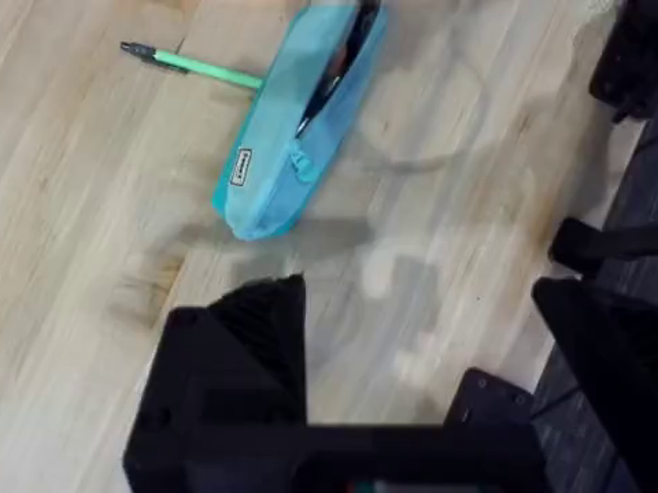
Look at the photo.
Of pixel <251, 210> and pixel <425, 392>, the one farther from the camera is pixel <425, 392>.
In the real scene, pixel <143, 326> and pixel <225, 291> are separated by 8.2 centimeters, point to point.
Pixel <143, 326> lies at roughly 45.5 centimeters from the camera.
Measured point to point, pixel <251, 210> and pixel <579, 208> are 32.8 centimeters apart.
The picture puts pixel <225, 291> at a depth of 46.5 centimeters.
